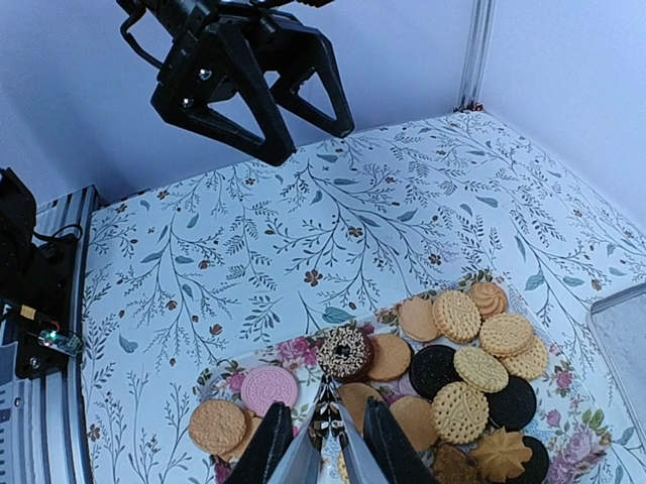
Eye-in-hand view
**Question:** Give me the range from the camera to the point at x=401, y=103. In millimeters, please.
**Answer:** 600

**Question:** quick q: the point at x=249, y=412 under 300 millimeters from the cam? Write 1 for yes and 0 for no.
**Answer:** 1

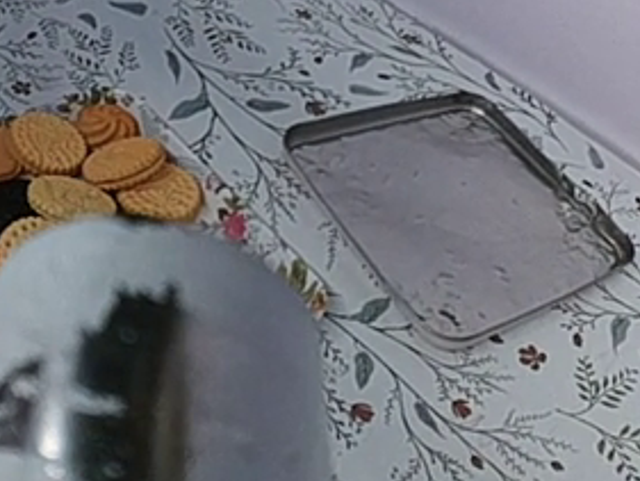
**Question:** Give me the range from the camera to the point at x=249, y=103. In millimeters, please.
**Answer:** 523

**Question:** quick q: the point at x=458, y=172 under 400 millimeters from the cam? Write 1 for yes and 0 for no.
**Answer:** 0

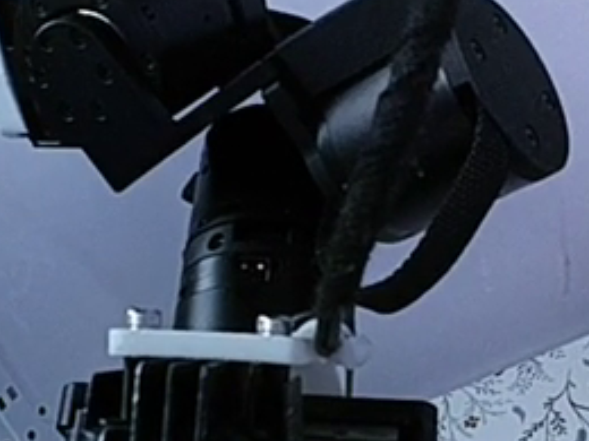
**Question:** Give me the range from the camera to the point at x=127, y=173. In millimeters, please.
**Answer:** 236

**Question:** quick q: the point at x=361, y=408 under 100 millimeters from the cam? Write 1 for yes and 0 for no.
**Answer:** 0

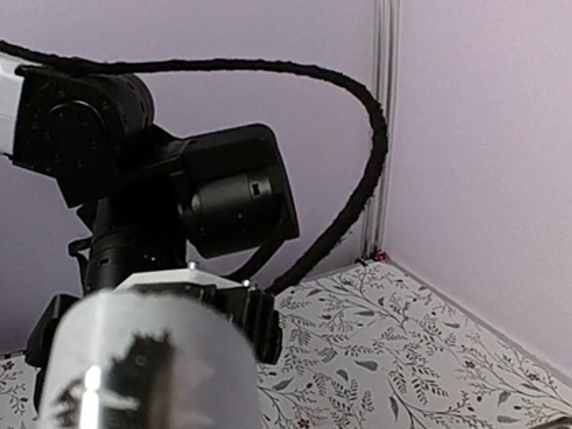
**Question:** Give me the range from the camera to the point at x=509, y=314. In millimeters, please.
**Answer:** 636

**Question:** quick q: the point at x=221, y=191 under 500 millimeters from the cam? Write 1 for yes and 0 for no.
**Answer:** 1

